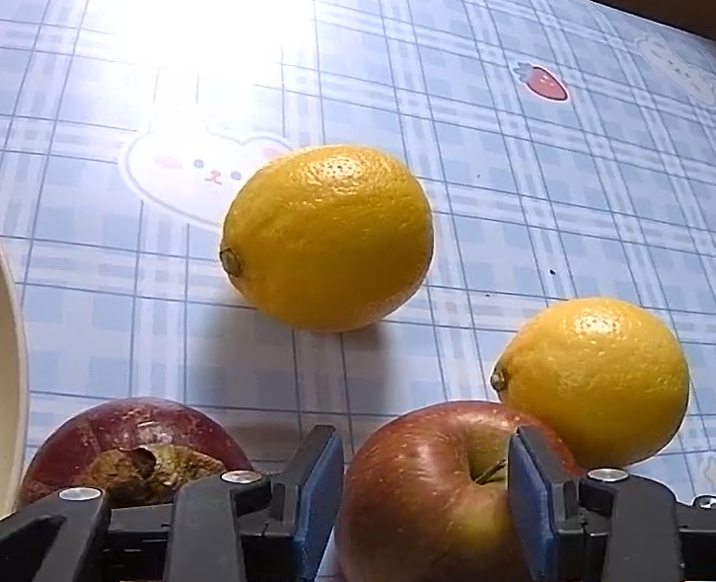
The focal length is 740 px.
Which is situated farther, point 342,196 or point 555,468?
point 342,196

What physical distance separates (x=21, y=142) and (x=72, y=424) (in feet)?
0.396

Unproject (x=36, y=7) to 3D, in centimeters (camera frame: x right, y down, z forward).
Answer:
(-13.0, -11.1, 25.9)

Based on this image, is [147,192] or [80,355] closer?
[80,355]

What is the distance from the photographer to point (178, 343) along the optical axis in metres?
0.214

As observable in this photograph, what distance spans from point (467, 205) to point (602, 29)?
0.206 meters

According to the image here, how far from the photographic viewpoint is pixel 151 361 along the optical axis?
0.681ft

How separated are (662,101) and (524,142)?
0.130 m

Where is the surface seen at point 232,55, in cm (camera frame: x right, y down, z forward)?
(-5.2, -9.4, 28.4)

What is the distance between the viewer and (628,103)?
1.228 ft

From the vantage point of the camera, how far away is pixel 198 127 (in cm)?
25.8

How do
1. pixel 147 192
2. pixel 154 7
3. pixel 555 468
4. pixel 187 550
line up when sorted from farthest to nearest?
pixel 154 7 > pixel 147 192 > pixel 555 468 > pixel 187 550

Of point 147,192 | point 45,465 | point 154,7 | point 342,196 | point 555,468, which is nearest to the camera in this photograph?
point 555,468

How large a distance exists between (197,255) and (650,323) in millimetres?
144

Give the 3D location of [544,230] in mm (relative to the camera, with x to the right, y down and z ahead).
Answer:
(76, -25, 296)

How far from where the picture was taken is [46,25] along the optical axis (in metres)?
0.257

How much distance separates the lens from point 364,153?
210 millimetres

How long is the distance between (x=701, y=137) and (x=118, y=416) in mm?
361

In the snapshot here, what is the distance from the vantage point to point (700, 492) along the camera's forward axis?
0.253 meters

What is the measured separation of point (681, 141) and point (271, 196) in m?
0.275

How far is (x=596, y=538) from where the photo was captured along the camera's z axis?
9.8cm

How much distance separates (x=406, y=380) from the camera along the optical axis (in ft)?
0.773

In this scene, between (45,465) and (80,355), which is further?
(80,355)
